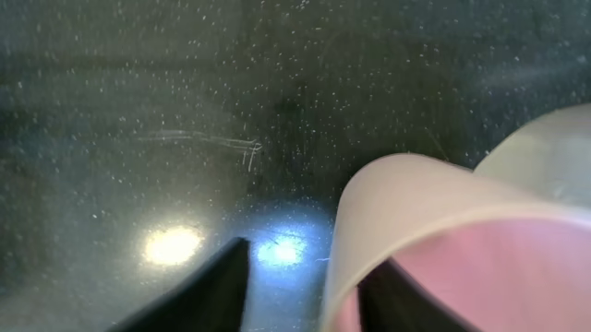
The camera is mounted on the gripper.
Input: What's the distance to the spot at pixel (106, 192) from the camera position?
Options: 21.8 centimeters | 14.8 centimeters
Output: 14.8 centimeters
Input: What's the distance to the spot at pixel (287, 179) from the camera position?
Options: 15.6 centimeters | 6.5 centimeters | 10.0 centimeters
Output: 15.6 centimeters
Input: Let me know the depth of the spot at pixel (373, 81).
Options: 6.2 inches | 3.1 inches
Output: 6.2 inches
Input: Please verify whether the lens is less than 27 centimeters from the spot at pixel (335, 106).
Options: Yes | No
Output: Yes
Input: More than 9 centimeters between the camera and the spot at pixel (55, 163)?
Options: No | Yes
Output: Yes
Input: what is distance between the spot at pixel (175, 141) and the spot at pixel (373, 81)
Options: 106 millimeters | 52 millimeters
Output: 106 millimeters
